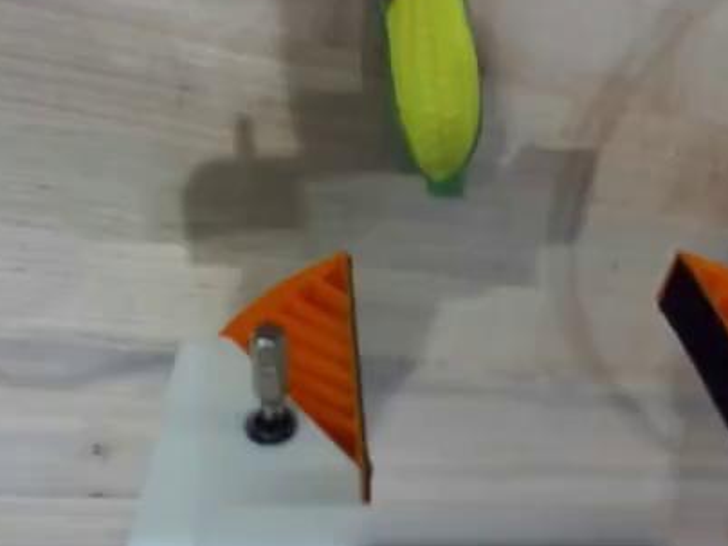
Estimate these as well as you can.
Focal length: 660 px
The vegetable seen at (433, 67) sits two hundred sixty-four millimetres from the camera.
Seen from the camera, the surface at (595, 406) lies at a depth of three hundred fifty-five millimetres.
The surface at (29, 323) appears at a camera distance of two hundred eighty-three millimetres.
Relative to the camera, the surface at (420, 357) sits at a depth of three hundred twenty-six millimetres.
The estimated depth of the surface at (47, 386) from the camera is two hundred ninety-two millimetres.
In this image, the depth of the surface at (611, 74) is roughly three hundred six millimetres.
Measured in 3D, the distance from the surface at (29, 323) to the vegetable seen at (433, 67) is two hundred three millimetres.
